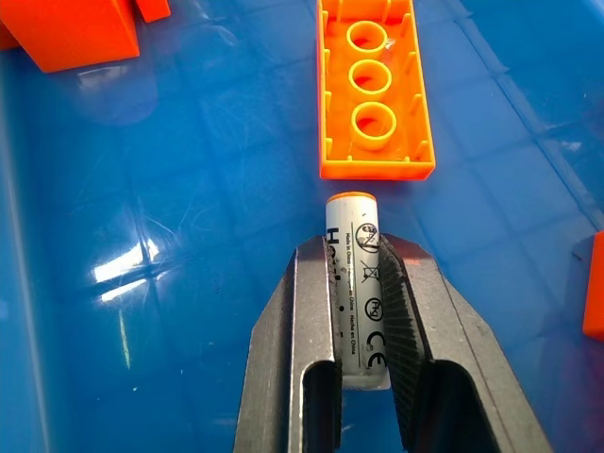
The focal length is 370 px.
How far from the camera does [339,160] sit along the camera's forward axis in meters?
0.11

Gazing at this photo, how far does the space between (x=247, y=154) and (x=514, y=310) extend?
0.09m

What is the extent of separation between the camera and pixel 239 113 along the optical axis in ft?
0.42

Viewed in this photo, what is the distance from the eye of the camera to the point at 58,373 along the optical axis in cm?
9.5

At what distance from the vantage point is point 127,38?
124 mm

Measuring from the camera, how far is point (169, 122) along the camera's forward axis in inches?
4.94

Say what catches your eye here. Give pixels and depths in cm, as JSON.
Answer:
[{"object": "battery", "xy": [353, 284], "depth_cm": 9.0}, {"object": "upturned orange brick", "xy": [376, 91], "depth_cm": 11.4}]

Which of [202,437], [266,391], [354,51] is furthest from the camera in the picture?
[354,51]

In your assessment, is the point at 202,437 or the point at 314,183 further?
the point at 314,183

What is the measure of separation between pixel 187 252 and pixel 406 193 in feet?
0.23

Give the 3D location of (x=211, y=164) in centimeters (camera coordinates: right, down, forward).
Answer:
(-2.8, -2.0, 12.0)

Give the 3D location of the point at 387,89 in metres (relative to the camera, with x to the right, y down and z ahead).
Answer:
(0.028, -0.043, 0.116)

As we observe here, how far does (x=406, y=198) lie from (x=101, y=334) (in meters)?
0.10

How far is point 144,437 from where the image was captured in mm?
92

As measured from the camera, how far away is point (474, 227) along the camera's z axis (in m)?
0.12

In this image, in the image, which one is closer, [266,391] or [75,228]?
[266,391]

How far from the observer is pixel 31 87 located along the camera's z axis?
0.12 metres

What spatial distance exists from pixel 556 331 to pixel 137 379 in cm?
11.6
